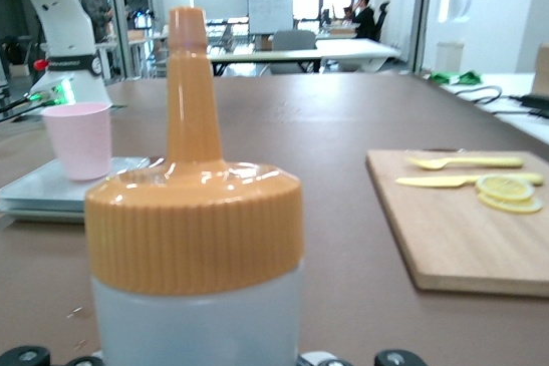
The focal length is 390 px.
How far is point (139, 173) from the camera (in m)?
0.089
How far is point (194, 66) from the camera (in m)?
0.089
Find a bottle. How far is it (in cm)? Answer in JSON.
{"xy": [196, 238], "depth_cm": 7.2}
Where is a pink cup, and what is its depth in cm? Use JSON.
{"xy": [79, 129], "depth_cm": 43.8}
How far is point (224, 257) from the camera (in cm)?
7.3
